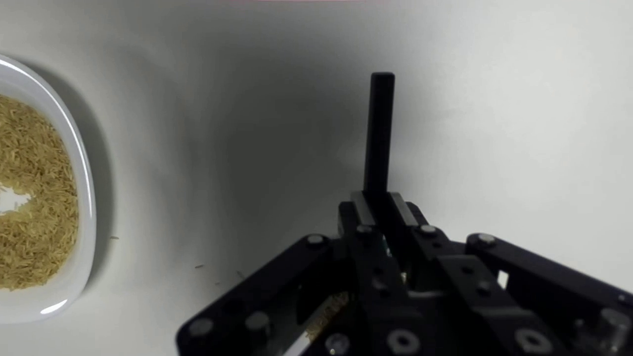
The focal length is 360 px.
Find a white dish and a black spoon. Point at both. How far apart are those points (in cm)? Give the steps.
White dish: pixel (84, 198), depth ≈ 27.5 cm
Black spoon: pixel (380, 133), depth ≈ 16.2 cm
Difference in the image plane ≈ 20.9 cm
Depth difference = 27.5 - 16.2 = 11.3 cm
Straight-line distance = √(difference in the image plane² + depth difference²) = √(20.9² + 11.3²) = 23.8 cm
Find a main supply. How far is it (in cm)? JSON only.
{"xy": [47, 218], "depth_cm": 29.1}
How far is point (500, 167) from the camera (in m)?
0.26
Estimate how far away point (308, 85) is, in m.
0.26
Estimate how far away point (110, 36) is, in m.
0.27
